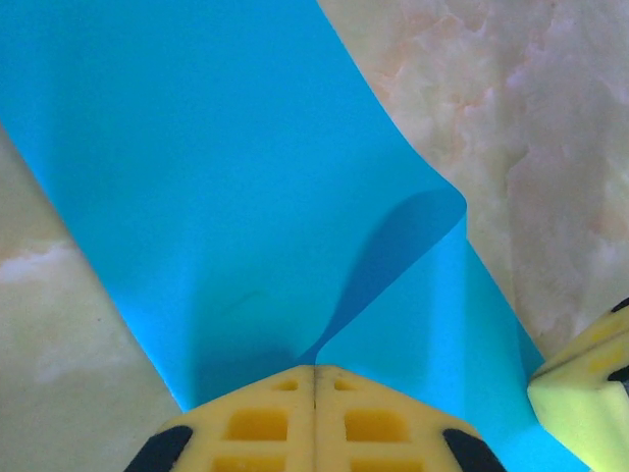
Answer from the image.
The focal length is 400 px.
The spot at pixel (559, 326) sits 14cm from the camera.
Between the spot at pixel (524, 424) and the sheet at (189, 145), the more distant from the lens is the spot at pixel (524, 424).
From the camera's viewpoint, the farther of the spot at pixel (176, 130) and the spot at pixel (411, 221) is the spot at pixel (411, 221).
The nearer to the camera, of the spot at pixel (395, 51) and the spot at pixel (473, 410), is the spot at pixel (473, 410).
Measured from the camera, the spot at pixel (521, 464) is 12cm away.
